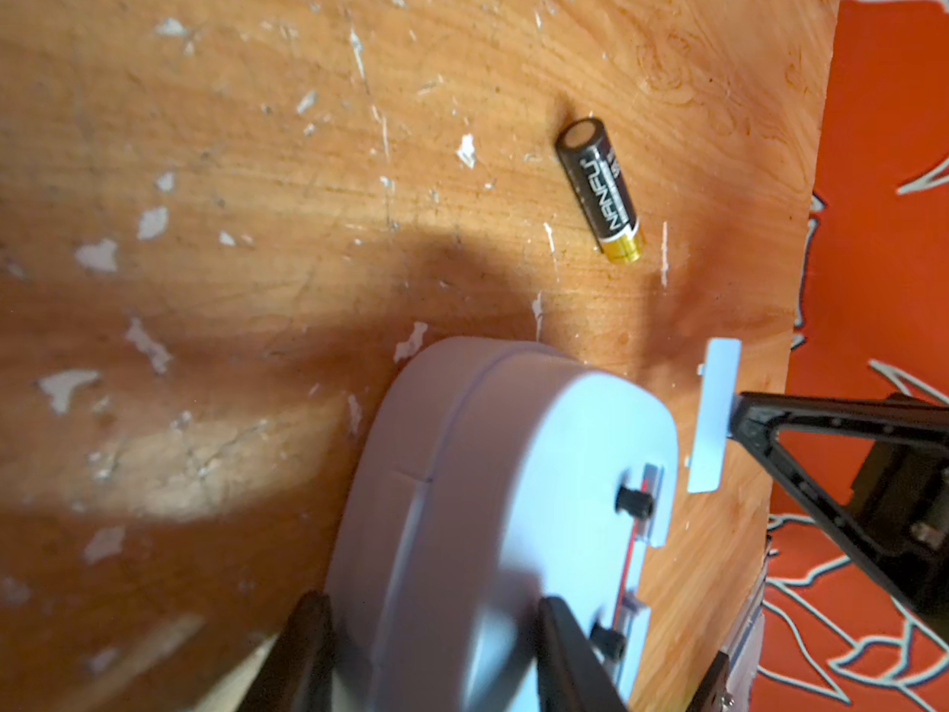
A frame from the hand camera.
Query: From the tips of the fingers, how far forward along the approach axis is the black-gold battery? Tell me briefly.
Result: 8.8 cm more.
Query: How far apart sideways are the gripper tips and the black-gold battery, and in what direction? Tell me briefly.
Result: Maybe 3.9 cm right.
Query: Tell me whether the black-gold battery is above or below the gripper axis in the wrist view, and how far. Answer in a sentence.
Result: Go 6.5 cm up.
